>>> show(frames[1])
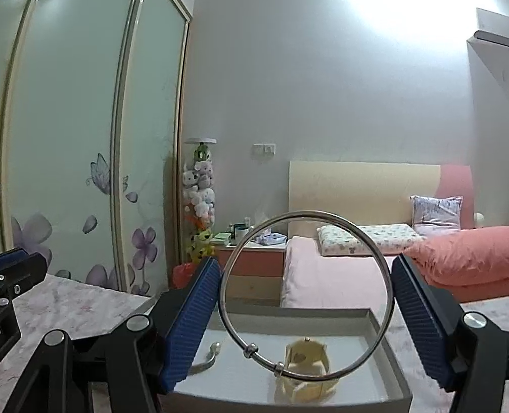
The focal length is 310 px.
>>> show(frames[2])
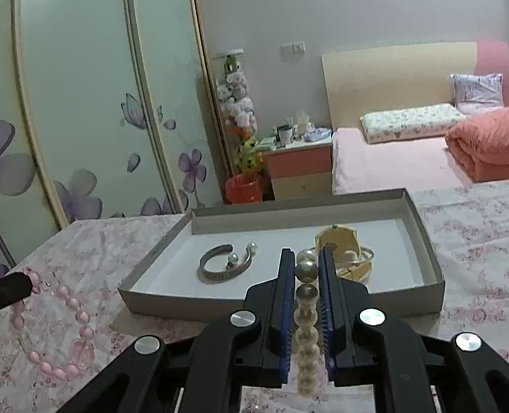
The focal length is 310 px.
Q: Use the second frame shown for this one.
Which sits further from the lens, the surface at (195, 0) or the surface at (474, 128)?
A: The surface at (195, 0)
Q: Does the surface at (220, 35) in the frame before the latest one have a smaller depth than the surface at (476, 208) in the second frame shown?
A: No
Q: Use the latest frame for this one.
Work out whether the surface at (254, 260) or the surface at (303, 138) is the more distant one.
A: The surface at (303, 138)
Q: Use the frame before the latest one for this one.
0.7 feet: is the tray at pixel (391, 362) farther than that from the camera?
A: Yes
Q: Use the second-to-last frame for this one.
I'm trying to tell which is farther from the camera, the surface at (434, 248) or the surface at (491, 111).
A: The surface at (491, 111)
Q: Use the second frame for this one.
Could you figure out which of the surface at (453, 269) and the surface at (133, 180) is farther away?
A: The surface at (133, 180)
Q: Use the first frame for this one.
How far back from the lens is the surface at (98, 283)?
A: 4.8 feet
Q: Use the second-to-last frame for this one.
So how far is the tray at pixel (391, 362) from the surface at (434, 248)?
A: 3.5 feet
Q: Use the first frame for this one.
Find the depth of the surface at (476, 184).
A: 6.9 feet
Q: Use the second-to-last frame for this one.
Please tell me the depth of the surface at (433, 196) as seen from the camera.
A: 6.9 feet
